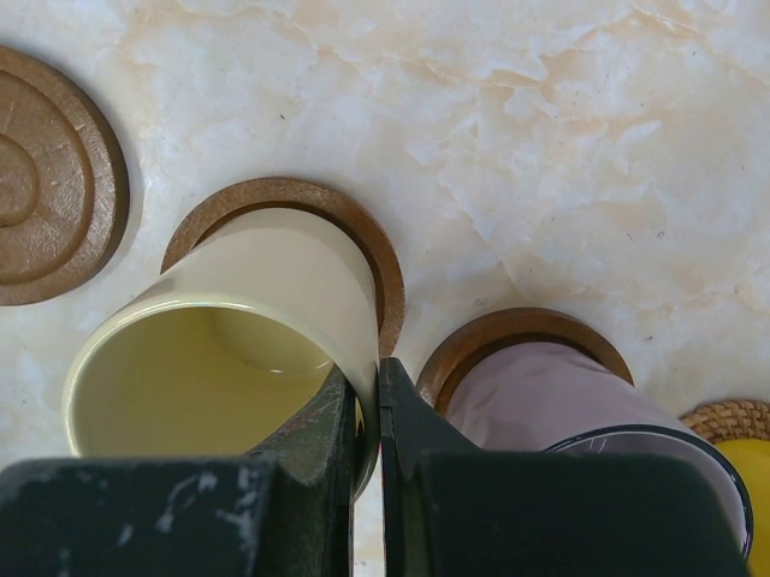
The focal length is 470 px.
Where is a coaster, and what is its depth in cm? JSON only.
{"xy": [63, 167], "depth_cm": 19.7}
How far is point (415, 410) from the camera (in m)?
0.093
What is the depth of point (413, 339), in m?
0.228
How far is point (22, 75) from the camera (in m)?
0.186
